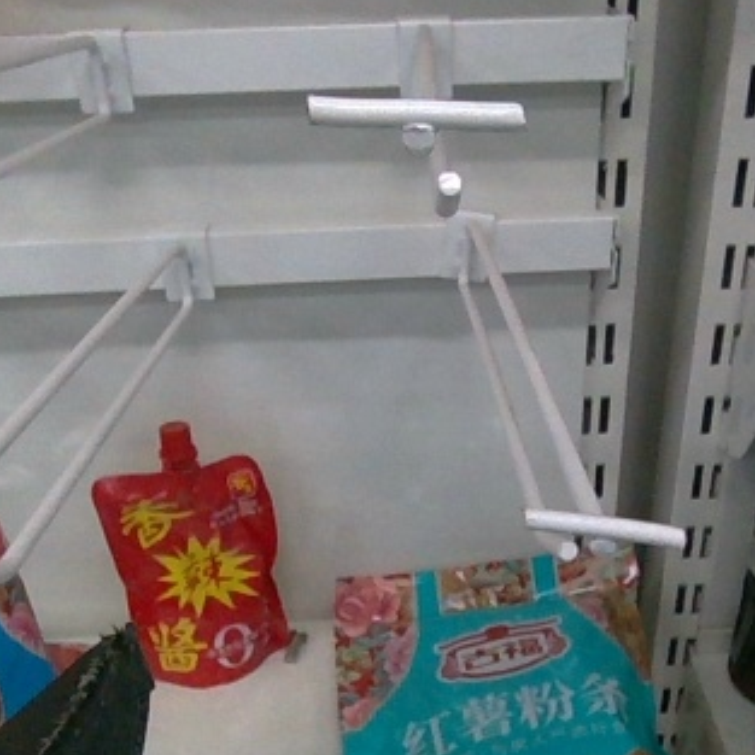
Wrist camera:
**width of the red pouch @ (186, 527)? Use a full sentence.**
Side to side, the width of the red pouch @ (186, 527) is about 9.3 cm.

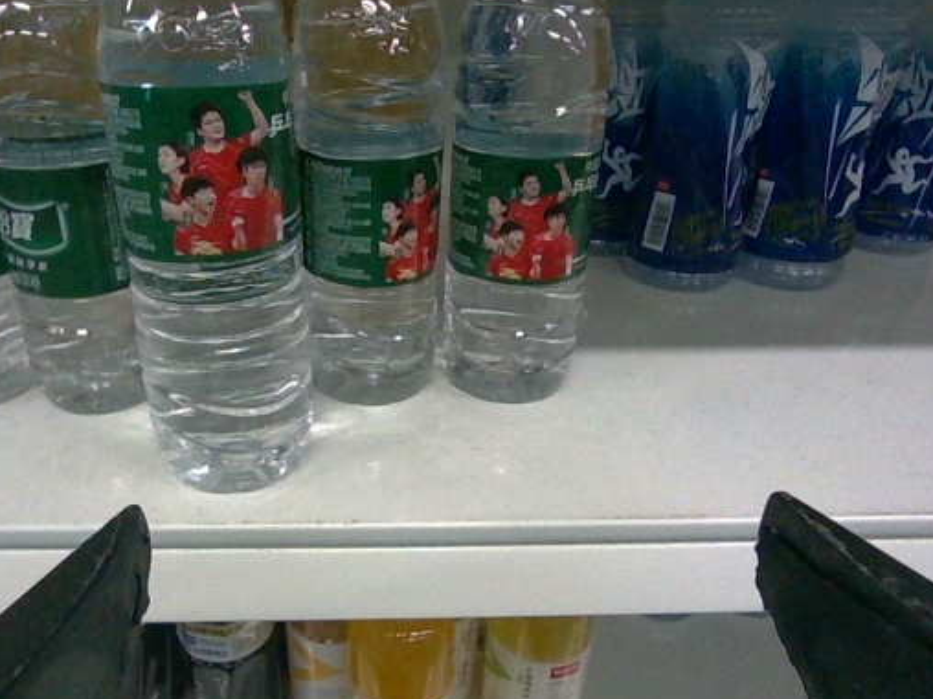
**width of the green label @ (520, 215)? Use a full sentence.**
Side to side, the width of the green label @ (520, 215) is about 5.7 cm.

